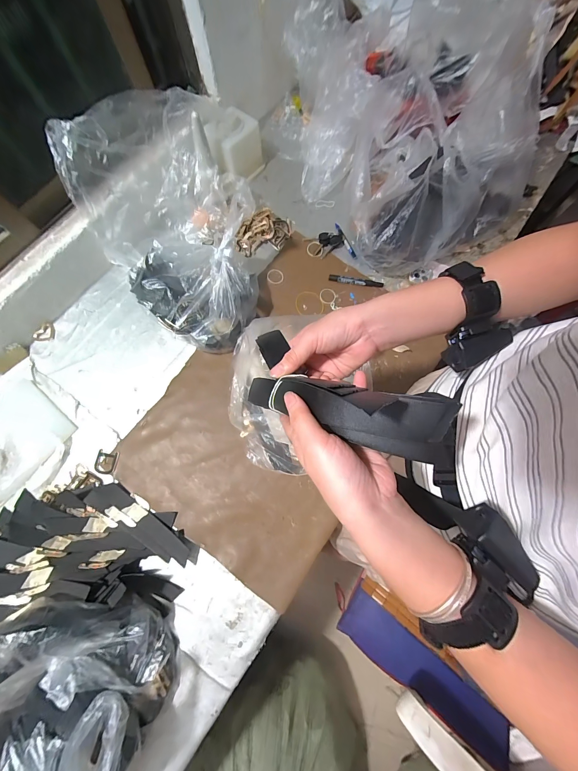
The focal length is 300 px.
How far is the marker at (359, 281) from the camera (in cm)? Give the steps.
Edge pixels: (328, 278), (383, 285)
Physical span across the line of sight ≈ 13.7 cm
Apparent span = √((383 − 328)² + (285 − 278)²) = 55 px
Distance from the camera = focal length × physical span ÷ apparent span = 300 × 13.7 ÷ 55 = 74.7 cm
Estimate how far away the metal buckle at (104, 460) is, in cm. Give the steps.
Edge pixels: (108, 452), (102, 475)
Physical span across the line of sight ≈ 4.8 cm
Apparent span = √((108 − 102)² + (475 − 452)²) = 24 px
Distance from the camera = focal length × physical span ÷ apparent span = 300 × 4.8 ÷ 24 = 60.0 cm
